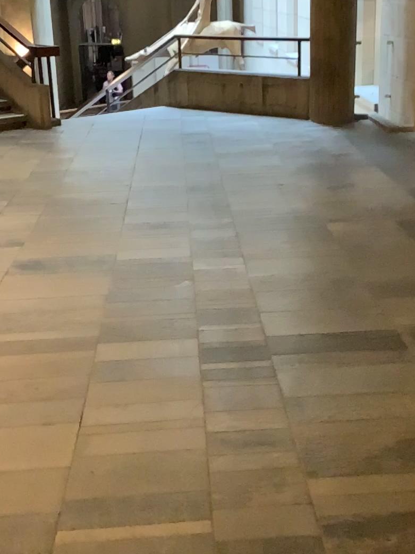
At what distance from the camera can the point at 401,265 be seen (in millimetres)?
4679

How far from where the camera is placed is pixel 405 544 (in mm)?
2384

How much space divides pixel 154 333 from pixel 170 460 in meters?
1.13

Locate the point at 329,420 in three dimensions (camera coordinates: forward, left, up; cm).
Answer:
(309, -44, -52)

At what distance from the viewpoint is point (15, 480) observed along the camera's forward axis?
2786 millimetres

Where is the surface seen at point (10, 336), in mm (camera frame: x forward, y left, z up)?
(3948, 902, -273)

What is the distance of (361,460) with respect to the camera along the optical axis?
2816 mm

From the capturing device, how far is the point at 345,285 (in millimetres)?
4433

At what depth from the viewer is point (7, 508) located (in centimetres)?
264

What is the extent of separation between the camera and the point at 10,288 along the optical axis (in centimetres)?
455

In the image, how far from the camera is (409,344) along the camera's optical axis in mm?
3712

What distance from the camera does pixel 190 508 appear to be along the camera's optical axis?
8.53ft

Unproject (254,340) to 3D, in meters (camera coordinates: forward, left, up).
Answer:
(3.81, -0.21, -0.29)
